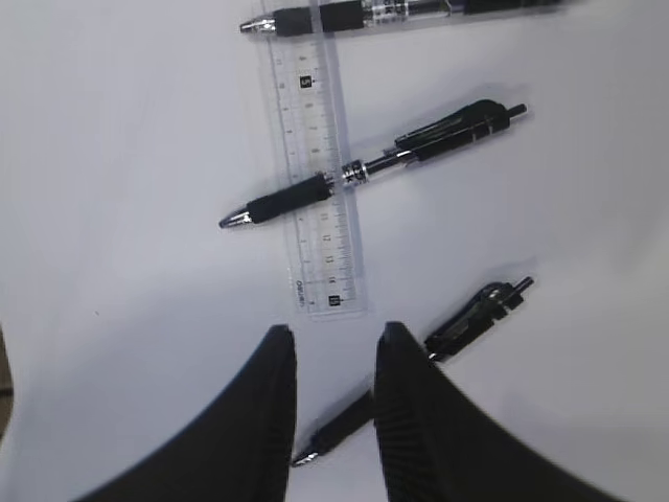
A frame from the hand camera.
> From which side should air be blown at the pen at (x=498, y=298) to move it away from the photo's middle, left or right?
Left
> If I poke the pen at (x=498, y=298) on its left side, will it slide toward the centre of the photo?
No
